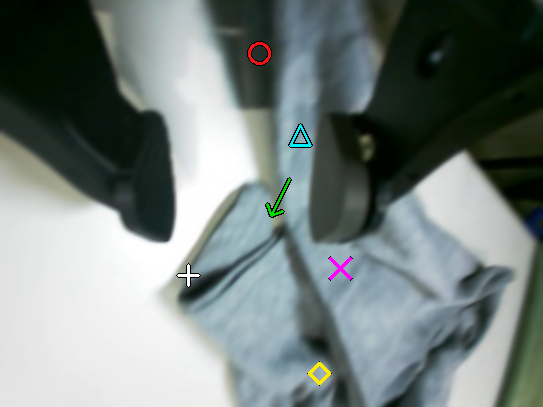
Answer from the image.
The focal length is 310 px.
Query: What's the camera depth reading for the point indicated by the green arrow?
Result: 19.9 cm
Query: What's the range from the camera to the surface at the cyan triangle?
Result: 20.5 cm
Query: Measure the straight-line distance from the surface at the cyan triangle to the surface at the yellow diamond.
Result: 16.7 cm
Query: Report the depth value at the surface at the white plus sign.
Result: 16.6 cm
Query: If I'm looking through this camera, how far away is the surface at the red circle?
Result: 19.0 cm
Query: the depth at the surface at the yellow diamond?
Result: 22.3 cm
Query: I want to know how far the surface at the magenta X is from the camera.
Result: 24.0 cm
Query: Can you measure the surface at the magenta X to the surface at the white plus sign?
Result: 12.2 cm
